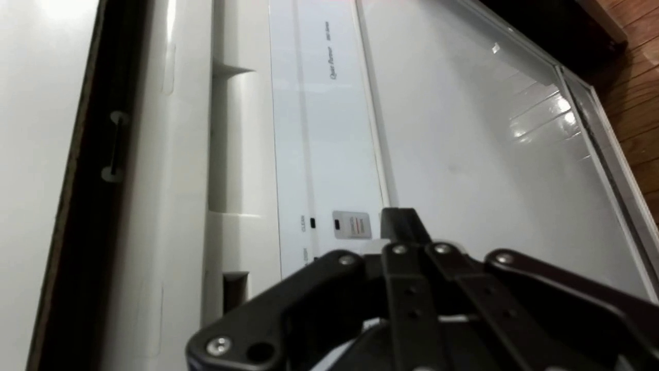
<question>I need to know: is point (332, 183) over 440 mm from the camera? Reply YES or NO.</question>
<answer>NO</answer>
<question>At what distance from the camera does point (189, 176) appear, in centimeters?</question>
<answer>Roughly 16.8 cm.</answer>
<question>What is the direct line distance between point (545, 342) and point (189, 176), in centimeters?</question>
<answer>It comes to 14.5 cm.</answer>
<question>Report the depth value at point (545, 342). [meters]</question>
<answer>Approximately 0.077 m.</answer>
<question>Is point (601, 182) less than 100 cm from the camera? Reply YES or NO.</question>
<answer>YES</answer>
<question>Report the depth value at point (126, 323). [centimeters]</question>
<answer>Its depth is about 13.7 cm.</answer>
